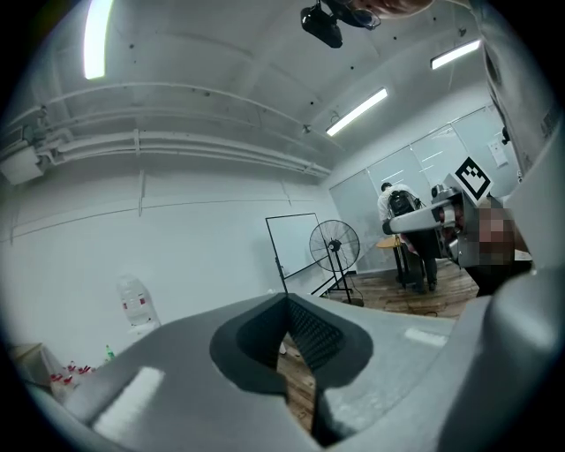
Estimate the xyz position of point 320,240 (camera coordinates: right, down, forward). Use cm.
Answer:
(56.6, 21.5, 201.9)

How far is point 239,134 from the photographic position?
7.286ft

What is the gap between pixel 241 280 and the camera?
164.3 centimetres

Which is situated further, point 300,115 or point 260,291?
point 300,115

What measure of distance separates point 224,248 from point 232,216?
47.6 centimetres

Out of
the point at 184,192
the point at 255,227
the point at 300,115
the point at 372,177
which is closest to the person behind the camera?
the point at 184,192

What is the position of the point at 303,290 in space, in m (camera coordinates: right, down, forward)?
(0.337, 1.103, 2.137)

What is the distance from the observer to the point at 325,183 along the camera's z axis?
337.5 cm

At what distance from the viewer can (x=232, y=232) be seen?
1.77 metres

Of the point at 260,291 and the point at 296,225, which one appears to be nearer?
the point at 260,291

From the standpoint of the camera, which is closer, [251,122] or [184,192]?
[184,192]

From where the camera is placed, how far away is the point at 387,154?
2125mm

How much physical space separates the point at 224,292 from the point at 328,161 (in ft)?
11.96

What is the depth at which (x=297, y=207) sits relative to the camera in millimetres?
2725

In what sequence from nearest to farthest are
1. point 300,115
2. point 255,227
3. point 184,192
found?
point 184,192
point 255,227
point 300,115

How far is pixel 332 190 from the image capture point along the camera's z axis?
3243 millimetres

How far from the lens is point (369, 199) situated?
2576mm

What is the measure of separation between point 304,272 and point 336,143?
2666mm

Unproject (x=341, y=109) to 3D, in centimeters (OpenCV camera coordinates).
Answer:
(122.9, -252.3, 215.0)

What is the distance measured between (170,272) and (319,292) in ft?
7.87

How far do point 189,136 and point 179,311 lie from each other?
1.96m

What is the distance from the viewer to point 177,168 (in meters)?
1.52

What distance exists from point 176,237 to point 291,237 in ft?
5.06
